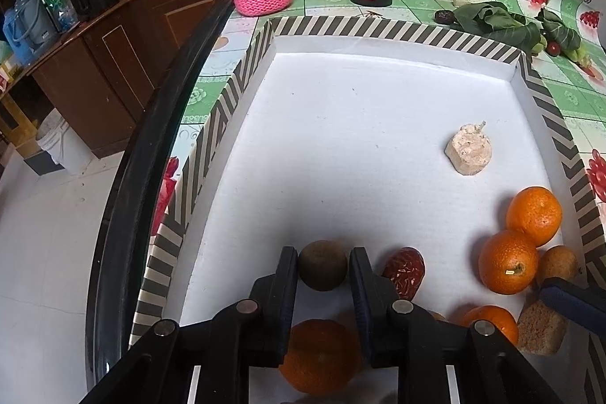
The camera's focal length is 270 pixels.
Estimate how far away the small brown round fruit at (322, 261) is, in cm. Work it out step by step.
Actual size: about 2.2 cm
Edges: (321, 291), (324, 240)
Size in the image = sqrt((324 - 321)^2 + (291 - 240)^2) = 51 px
Depth = focal length * actual size / size in the image = 270 * 2.2 / 51 = 11.6 cm
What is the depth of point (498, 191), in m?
0.141
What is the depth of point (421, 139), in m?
0.162
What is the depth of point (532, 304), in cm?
10.0
